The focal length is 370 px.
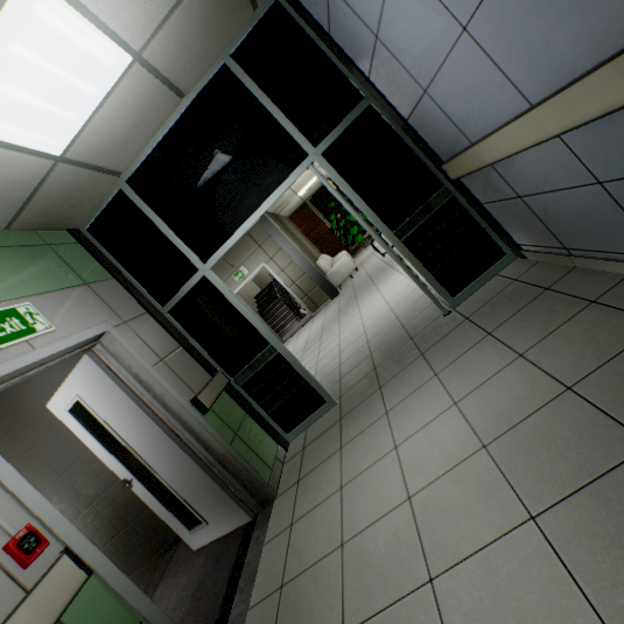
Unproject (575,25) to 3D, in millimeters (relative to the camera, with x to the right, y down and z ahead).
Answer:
(898, -985, 1327)

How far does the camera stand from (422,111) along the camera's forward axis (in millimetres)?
2846

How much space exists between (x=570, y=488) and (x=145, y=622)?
2067 mm

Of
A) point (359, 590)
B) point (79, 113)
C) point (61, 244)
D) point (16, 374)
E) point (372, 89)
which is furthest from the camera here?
point (61, 244)

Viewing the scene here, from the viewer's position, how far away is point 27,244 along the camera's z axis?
3.08 metres

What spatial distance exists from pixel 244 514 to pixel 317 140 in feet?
11.6

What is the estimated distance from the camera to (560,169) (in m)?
2.05

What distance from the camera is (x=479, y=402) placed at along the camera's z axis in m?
2.34

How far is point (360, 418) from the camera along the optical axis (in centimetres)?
338

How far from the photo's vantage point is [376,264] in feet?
33.0

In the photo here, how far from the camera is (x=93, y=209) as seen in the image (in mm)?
3783

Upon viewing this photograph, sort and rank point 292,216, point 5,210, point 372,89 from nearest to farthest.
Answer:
point 5,210 → point 372,89 → point 292,216

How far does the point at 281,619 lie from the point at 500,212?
10.6 ft

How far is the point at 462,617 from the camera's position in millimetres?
1437

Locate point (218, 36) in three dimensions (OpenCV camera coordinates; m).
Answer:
(-0.82, -2.41, 3.17)

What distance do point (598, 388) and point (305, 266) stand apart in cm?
914

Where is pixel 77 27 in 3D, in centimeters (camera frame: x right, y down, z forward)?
(-140, -170, 210)

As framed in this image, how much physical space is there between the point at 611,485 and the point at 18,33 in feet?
11.2

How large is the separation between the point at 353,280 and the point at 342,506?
857cm

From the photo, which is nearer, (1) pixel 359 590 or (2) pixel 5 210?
(1) pixel 359 590

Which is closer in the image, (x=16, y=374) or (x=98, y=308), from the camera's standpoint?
(x=16, y=374)

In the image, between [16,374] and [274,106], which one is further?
[274,106]

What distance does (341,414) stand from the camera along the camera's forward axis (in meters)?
3.77
